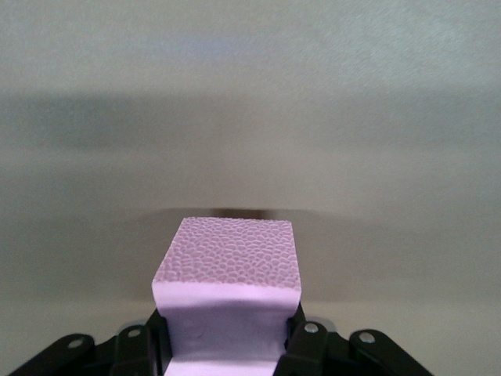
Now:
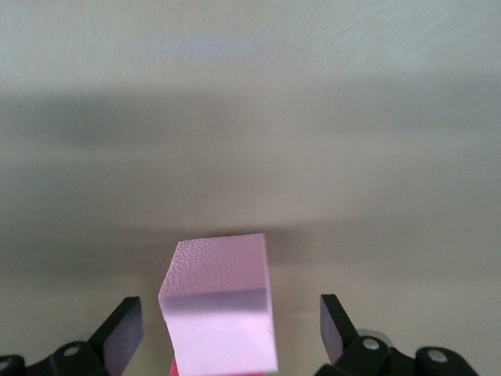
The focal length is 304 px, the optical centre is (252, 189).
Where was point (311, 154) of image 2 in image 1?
[335, 137]
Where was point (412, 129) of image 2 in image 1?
[446, 113]
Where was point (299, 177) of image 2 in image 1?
[321, 162]
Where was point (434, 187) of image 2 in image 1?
[466, 179]
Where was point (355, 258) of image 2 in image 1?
[376, 254]
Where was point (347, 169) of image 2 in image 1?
[373, 155]
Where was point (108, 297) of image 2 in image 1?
[110, 286]
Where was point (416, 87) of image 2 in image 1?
[454, 66]
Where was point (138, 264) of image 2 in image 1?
[144, 251]
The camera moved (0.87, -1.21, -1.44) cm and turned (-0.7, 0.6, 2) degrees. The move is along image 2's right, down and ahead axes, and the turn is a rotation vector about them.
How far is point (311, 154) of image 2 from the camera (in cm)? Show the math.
Match in image 1: (335, 137)
Lens distortion: small
With the camera's turn undone = (335, 137) rotated by (0.7, -0.6, -2) degrees = (330, 131)
Disparity in y = 131 - 154 = -23 px
Pixels from centre = 131 - 189 = -58 px
Depth = (focal length * move down - pixels from centre * move ahead) / disparity = (304 * (-1.21) - (-58) * (-1.44)) / (-23) = (-367.84 - 83.52) / (-23) = -451.36 / (-23) = 19.6 cm
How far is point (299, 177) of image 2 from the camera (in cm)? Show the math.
Match in image 1: (321, 162)
Lens distortion: small
With the camera's turn undone = (321, 162) rotated by (0.7, -0.6, -2) degrees = (317, 156)
Disparity in y = 156 - 177 = -21 px
Pixels from centre = 156 - 189 = -33 px
Depth = (focal length * move down - pixels from centre * move ahead) / disparity = (304 * (-1.21) - (-33) * (-1.44)) / (-21) = (-367.84 - 47.52) / (-21) = -415.36 / (-21) = 19.8 cm
